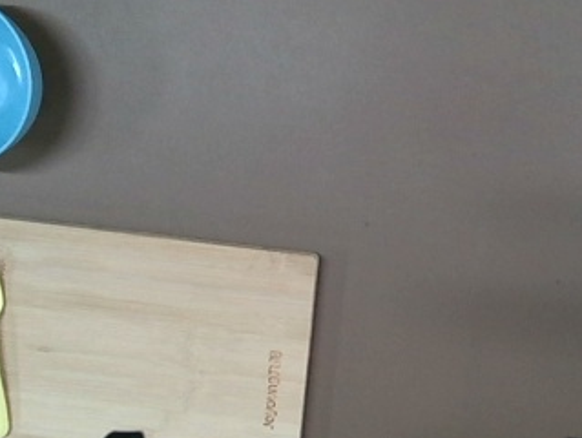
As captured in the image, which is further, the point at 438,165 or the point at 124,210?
the point at 124,210

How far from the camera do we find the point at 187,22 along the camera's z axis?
58.8cm

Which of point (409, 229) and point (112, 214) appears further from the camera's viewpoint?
point (112, 214)

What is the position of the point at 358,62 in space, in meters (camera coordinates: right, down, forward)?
(0.055, -0.126, 0.570)

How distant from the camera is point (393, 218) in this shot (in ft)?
1.91

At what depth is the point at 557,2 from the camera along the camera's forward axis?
1.761 ft

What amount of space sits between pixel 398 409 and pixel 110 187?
30.8 centimetres

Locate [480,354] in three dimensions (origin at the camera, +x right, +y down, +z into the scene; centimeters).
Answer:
(16.2, 11.6, 58.8)

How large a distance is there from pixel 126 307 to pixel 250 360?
0.11 m

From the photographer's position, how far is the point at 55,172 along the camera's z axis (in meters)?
0.62

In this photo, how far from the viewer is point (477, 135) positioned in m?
0.56

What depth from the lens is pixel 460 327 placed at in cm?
58.7

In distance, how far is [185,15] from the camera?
58.7cm

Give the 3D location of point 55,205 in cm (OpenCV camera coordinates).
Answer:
(-19.4, -1.2, 62.7)

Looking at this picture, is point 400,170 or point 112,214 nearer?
point 400,170

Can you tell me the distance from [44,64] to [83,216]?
0.13 metres

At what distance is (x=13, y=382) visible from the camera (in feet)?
2.12

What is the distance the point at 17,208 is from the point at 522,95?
1.415 feet

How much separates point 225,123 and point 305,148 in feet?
0.23

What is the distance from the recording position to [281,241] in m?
0.60

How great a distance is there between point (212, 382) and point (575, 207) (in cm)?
33.8
